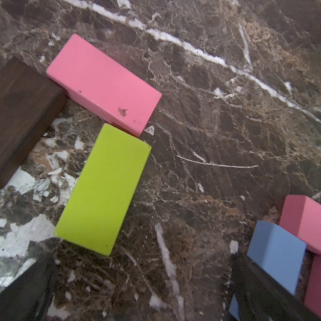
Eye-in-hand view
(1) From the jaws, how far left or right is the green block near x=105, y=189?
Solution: left: 2.1 cm
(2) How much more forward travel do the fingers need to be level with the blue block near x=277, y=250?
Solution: 1.7 cm
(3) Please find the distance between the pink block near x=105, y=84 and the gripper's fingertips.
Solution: 9.5 cm
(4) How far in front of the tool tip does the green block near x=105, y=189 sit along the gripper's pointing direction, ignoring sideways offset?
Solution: 1.7 cm
